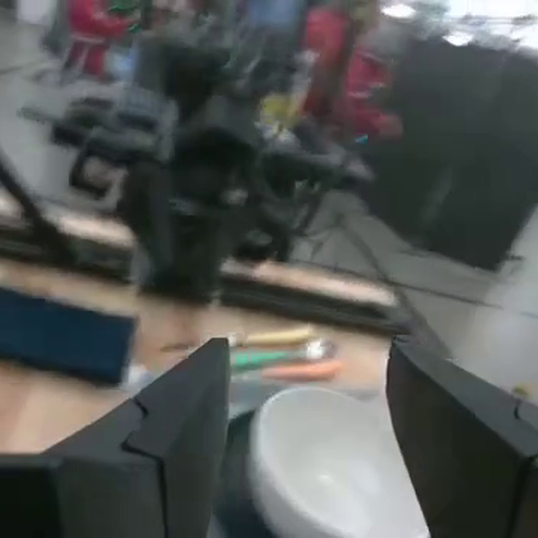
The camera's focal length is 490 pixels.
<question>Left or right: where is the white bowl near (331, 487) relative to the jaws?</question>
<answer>It's right for the white bowl near (331, 487).</answer>
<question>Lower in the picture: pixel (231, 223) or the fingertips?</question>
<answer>The fingertips are lower in the picture.</answer>
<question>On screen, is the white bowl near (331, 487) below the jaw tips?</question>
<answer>Yes.</answer>
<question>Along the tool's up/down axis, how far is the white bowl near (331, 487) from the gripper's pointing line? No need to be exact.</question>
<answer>Approximately 259 millimeters down.</answer>
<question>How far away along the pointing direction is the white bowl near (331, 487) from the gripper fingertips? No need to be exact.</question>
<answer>222 millimeters forward.</answer>
